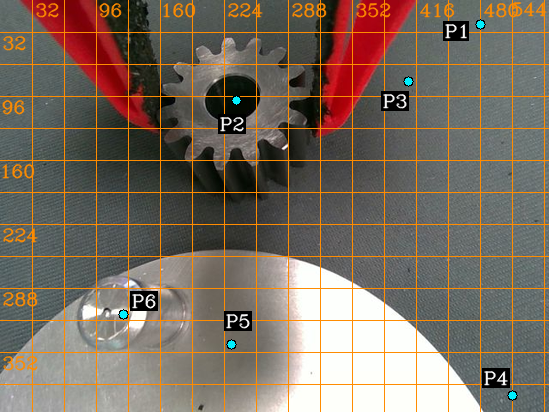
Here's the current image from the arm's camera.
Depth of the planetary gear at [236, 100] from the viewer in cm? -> 9.5 cm.
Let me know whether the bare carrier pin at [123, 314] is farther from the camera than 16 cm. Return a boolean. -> False
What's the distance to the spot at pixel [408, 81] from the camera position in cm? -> 11.5 cm.
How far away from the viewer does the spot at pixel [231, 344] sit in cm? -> 8.5 cm.
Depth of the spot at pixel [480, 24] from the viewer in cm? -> 12.0 cm.
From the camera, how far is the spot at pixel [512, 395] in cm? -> 8.1 cm.
